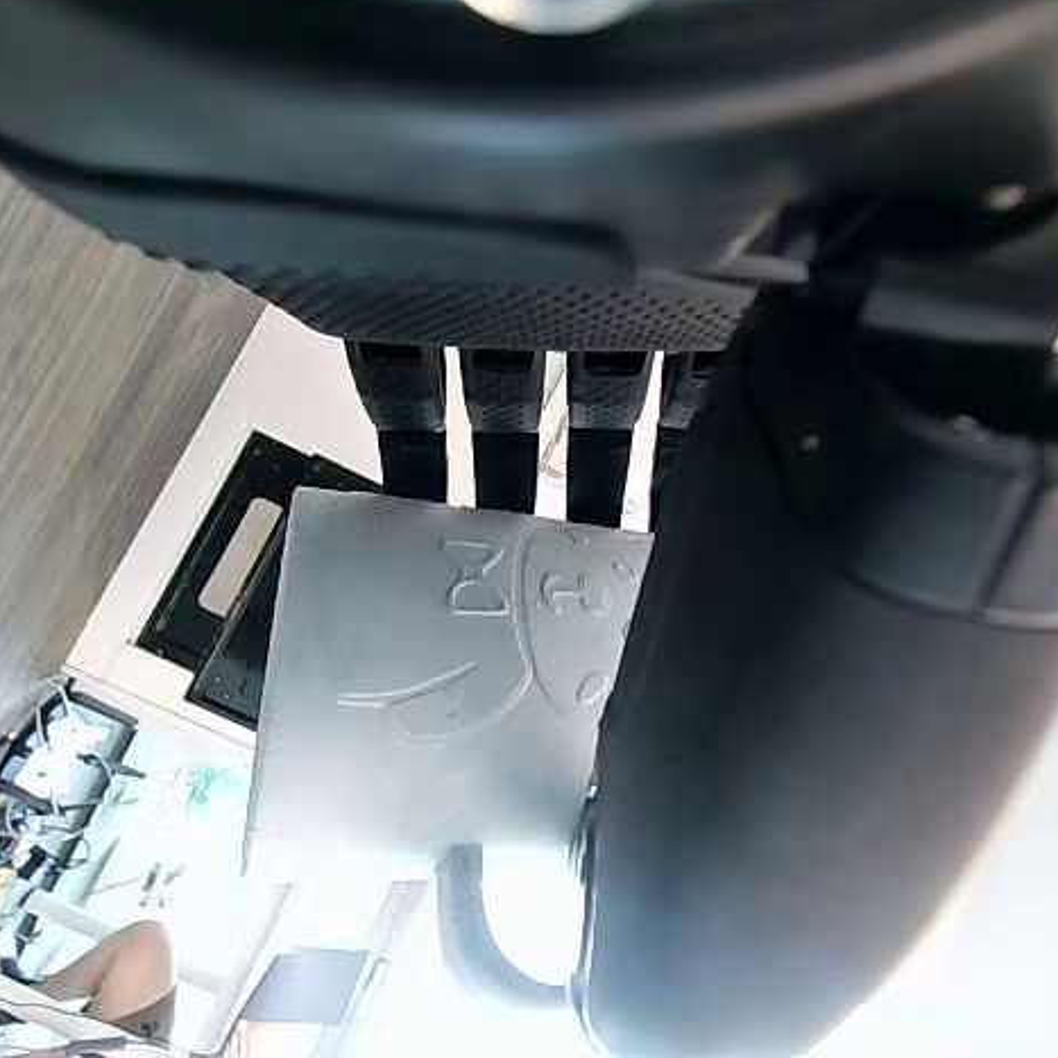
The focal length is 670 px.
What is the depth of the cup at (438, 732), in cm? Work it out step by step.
Actual size: about 5.9 cm
Edge pixels: (420, 865), (471, 509)
Apparent size = sqrt((471 - 420)^2 + (865 - 509)^2) = 360 px
Distance = focal length * actual size / apparent size = 670 * 5.9 / 360 = 11.0 cm
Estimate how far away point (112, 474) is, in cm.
137.4
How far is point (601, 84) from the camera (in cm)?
4.1
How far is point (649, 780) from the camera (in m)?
0.064
